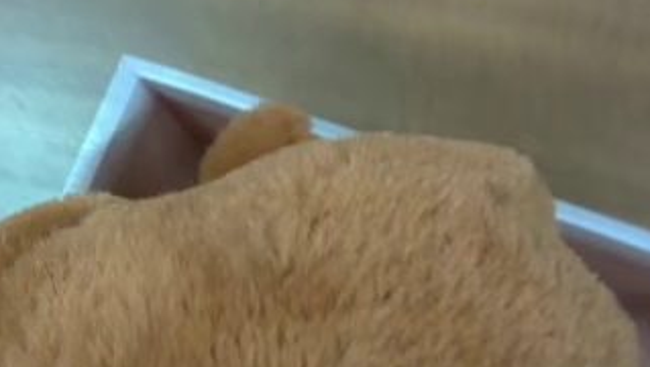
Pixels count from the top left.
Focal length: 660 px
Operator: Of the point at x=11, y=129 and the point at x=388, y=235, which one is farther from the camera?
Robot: the point at x=11, y=129
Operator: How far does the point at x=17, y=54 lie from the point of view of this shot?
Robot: 29 cm
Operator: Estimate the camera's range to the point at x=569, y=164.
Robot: 26 cm
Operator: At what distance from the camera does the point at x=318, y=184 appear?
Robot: 8 cm
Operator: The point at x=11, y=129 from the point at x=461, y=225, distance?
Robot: 25 cm
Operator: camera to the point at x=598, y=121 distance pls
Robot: 26 cm
